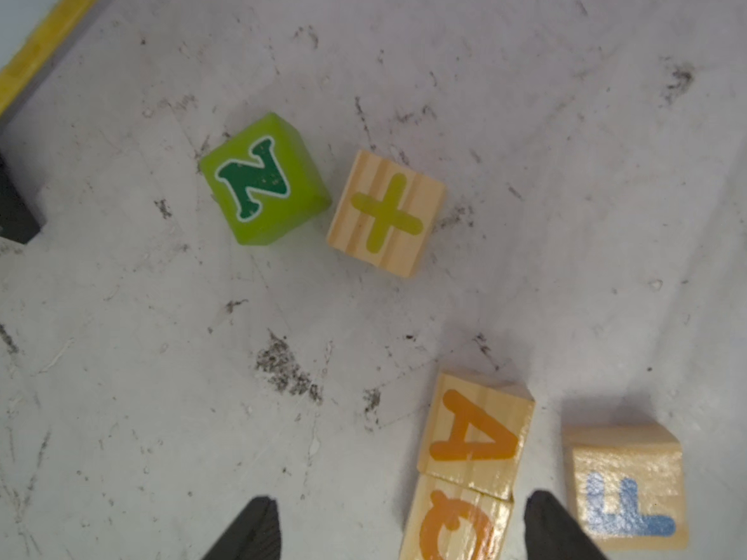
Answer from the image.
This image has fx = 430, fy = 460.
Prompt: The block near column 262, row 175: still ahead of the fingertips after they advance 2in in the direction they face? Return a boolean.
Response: True

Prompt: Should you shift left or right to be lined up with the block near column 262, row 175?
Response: Left.

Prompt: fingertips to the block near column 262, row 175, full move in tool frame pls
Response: Left 1.7in; up 2.1in; forward 2.6in.

